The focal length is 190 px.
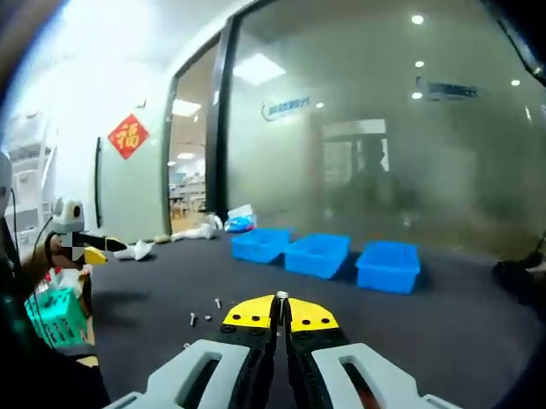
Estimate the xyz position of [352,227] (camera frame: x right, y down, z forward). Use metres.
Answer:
(0.269, 0.079, 0.593)

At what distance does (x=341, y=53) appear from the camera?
0.51 meters

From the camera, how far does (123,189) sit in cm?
128.6

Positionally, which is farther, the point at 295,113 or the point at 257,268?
the point at 295,113

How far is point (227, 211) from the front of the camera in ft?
3.36

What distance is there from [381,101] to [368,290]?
0.56 metres

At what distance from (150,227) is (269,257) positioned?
5.113 feet

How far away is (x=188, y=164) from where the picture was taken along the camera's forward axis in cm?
152.5

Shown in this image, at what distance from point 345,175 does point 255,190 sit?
42.4 cm

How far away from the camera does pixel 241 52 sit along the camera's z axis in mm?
854

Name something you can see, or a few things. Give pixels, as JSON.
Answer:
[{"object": "dark grey tabletop", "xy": [451, 318]}, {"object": "small silver screw", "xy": [280, 295]}]

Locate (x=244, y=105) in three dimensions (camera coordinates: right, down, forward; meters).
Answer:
(-0.151, -0.511, 0.861)

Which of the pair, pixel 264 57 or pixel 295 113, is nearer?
pixel 295 113

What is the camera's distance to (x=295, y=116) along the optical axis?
685mm

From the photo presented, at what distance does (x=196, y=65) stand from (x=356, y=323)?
2.04m

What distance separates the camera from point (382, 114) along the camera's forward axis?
0.47 m

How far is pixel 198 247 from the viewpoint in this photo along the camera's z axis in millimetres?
577

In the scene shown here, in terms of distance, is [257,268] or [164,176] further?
[164,176]
